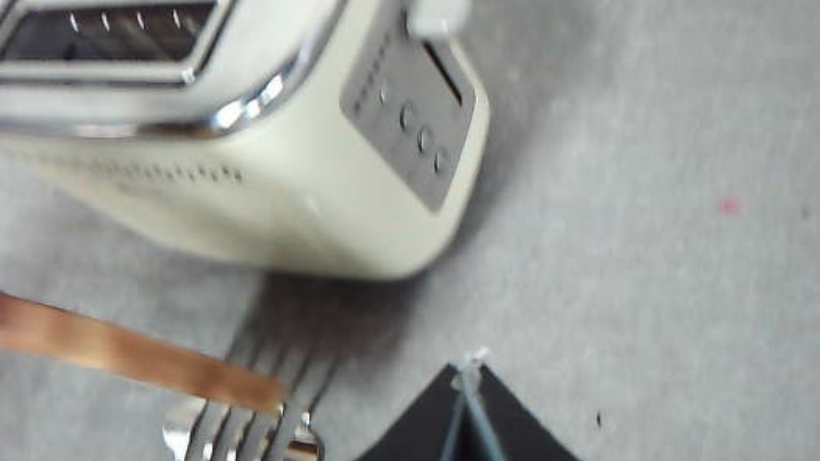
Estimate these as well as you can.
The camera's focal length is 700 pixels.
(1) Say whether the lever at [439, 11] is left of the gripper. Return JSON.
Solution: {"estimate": true}
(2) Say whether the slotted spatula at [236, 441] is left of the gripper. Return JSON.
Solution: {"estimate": true}
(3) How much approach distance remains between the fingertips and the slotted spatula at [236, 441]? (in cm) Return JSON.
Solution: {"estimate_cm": 23.8}
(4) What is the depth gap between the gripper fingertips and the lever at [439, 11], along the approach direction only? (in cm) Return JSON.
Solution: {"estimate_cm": 22.4}
